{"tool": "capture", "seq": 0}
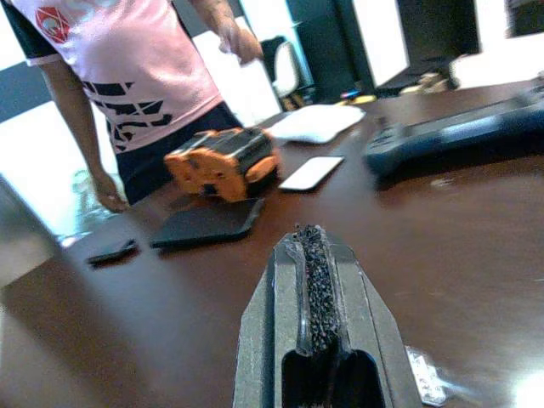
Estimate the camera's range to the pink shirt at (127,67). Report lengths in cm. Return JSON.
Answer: {"value_cm": 79.2}
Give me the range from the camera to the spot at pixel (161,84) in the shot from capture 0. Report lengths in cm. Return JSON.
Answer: {"value_cm": 82.5}
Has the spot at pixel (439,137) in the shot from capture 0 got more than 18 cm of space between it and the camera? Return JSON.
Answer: {"value": true}
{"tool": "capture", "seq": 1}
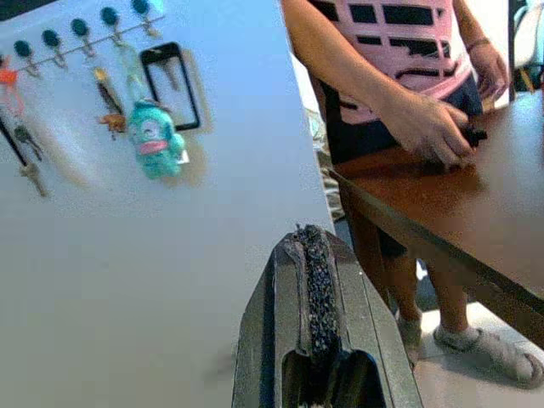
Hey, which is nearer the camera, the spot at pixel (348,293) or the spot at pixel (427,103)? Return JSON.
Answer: {"value": "spot at pixel (348,293)"}
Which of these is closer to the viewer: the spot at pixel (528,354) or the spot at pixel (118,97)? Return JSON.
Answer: {"value": "spot at pixel (118,97)"}
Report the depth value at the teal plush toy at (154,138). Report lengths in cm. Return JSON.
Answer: {"value_cm": 44.8}
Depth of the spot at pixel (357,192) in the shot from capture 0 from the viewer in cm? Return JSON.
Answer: {"value_cm": 40.5}
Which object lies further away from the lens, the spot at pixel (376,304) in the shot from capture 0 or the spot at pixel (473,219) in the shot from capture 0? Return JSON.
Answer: {"value": "spot at pixel (473,219) in the shot from capture 0"}
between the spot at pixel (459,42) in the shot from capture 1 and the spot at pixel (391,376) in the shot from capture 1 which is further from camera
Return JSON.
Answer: {"value": "spot at pixel (459,42) in the shot from capture 1"}
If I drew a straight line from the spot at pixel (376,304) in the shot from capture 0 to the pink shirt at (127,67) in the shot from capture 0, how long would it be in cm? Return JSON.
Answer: {"value_cm": 86.8}
